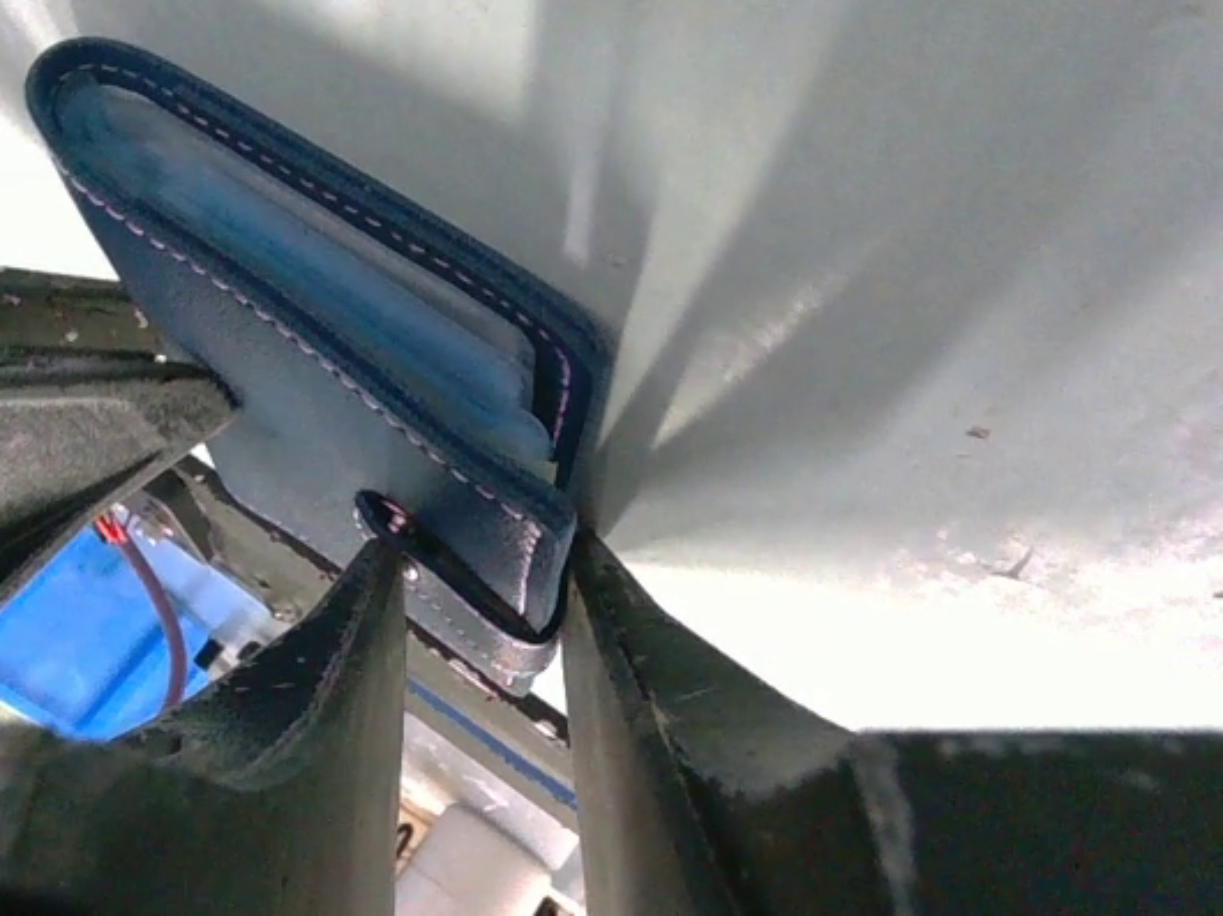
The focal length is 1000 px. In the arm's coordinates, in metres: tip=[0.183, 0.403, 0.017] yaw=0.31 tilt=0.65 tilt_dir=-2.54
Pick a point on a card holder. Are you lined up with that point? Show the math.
Card holder: at (414, 365)
Going straight down, the gripper lands at: (489, 547)
Error right in the image ≈ -0.007 m
Error up in the image ≈ 0.051 m
Image right, in the arm's axes = (cos(yaw), sin(yaw)) = (cos(0.31), sin(0.31)) = (0.952, 0.305)
Image up, in the arm's axes = (-sin(yaw), cos(yaw)) = (-0.305, 0.952)
Move = error right * image right + error up * image up = -0.007 * (0.952, 0.305) + 0.051 * (-0.305, 0.952) = (-0.022, 0.046) m
Target = tip + move = (0.183, 0.403) + (-0.022, 0.046) = (0.161, 0.449) m
Distance to move = sqrt((-0.022)^2 + 0.046^2) = 0.051 m
Lined up (within 0.02 m)? 0.051 >= 0.02, so no
